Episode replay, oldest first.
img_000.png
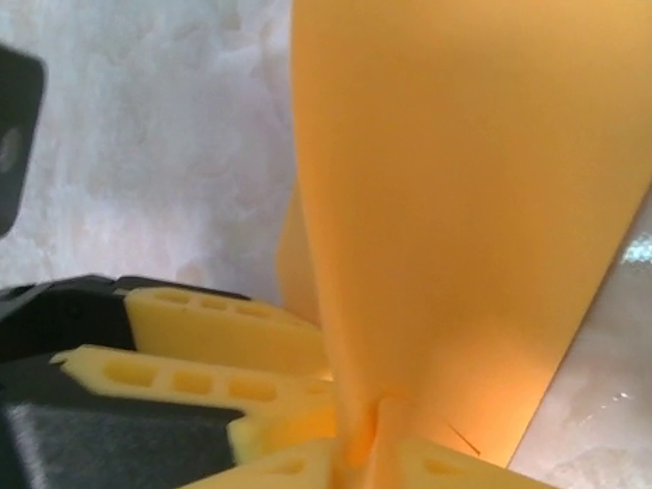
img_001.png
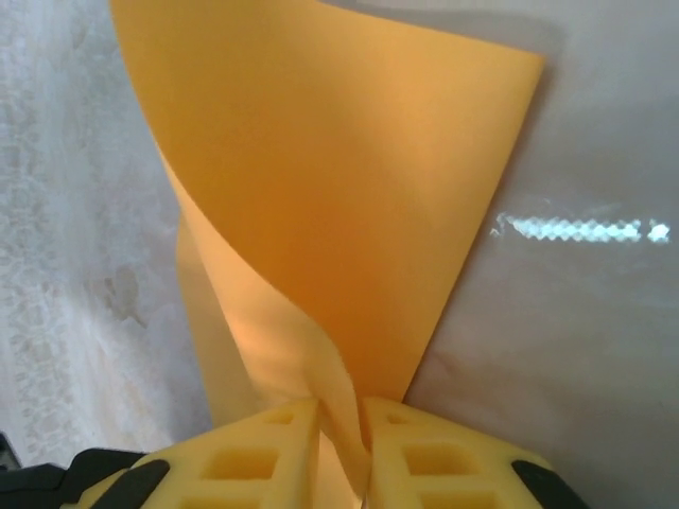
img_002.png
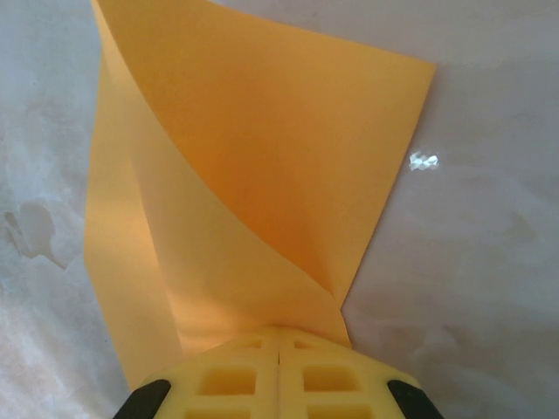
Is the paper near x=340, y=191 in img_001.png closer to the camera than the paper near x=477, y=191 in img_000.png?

Yes

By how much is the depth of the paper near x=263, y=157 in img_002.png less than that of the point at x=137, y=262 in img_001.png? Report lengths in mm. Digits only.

90

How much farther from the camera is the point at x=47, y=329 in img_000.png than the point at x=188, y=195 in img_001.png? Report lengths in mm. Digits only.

42

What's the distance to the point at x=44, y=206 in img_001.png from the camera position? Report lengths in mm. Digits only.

261

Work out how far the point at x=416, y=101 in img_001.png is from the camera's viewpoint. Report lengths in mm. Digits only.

73

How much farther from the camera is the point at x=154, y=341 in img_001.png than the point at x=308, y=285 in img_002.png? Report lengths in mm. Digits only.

88

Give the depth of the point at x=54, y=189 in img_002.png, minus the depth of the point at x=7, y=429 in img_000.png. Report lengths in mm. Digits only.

34

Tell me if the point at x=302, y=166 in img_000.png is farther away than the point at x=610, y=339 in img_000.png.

Yes

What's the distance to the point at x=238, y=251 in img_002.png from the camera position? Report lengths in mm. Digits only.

92

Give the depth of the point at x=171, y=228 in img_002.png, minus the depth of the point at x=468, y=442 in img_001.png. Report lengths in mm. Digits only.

32

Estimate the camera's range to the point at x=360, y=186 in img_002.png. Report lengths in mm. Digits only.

73

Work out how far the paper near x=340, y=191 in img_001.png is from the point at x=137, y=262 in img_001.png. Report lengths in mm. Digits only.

123

